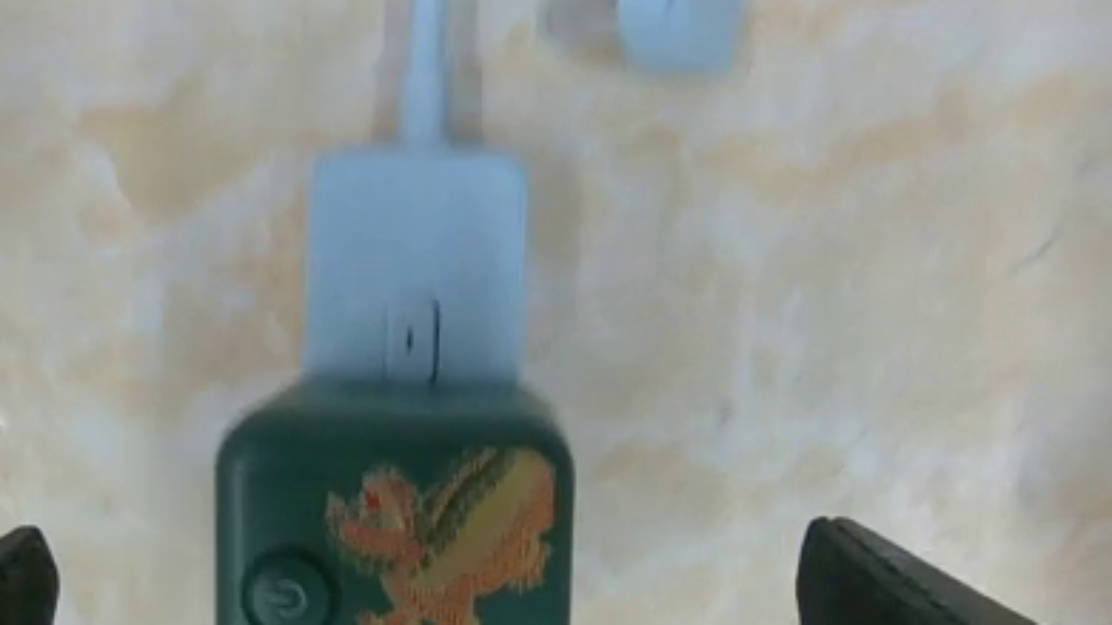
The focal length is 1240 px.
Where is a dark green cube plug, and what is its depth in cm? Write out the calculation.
Pixel: (392, 546)
Opposite edges: (218, 567), (568, 576)
Span in pixels = √((568 - 218)² + (576 - 567)²) = 350 px
Physical span ≈ 5.5 cm
Distance = focal length × physical span / span in pixels = 1240 × 5.5 / 350 = 19.5 cm
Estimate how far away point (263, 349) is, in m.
0.275
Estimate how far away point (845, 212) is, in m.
0.266
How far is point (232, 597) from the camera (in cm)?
19.4
